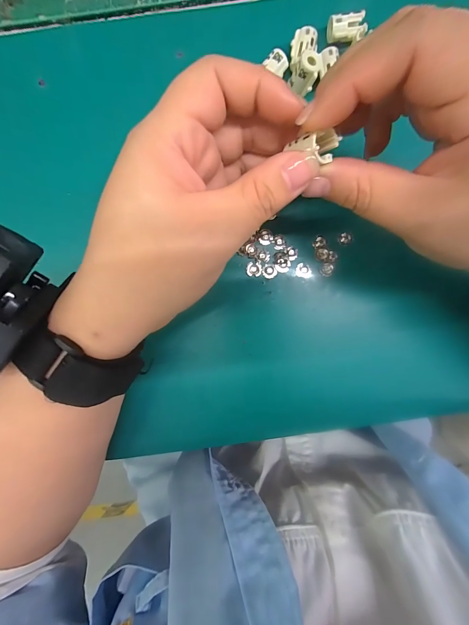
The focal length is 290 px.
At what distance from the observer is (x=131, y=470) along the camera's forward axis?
1.468 ft

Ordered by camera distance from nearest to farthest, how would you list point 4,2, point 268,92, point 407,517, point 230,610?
point 268,92, point 230,610, point 407,517, point 4,2

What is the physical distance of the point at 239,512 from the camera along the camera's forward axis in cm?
19.3

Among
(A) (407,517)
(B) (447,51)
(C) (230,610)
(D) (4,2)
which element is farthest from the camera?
(D) (4,2)

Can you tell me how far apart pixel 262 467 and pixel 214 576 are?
0.317ft

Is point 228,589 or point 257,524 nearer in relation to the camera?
point 228,589

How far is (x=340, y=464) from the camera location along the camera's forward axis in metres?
0.250

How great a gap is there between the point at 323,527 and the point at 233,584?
0.063 meters

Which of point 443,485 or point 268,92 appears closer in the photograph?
point 268,92

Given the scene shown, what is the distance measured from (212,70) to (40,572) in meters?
0.285

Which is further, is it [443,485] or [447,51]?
[443,485]

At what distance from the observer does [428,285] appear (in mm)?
211

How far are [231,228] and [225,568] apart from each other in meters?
0.182

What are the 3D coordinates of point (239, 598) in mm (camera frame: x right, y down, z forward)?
(3, 148, 150)

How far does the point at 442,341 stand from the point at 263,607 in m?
0.209

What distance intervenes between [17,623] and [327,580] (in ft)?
0.547

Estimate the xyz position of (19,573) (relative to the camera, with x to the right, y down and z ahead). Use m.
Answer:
(-0.125, 0.152, 0.169)

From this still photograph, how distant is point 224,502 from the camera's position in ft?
0.657

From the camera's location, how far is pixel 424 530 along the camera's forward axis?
0.170 m

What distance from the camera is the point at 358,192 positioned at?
0.124 meters

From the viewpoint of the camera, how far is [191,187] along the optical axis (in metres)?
0.115

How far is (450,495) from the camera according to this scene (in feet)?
0.602

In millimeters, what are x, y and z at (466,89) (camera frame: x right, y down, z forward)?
(71, -68, 89)
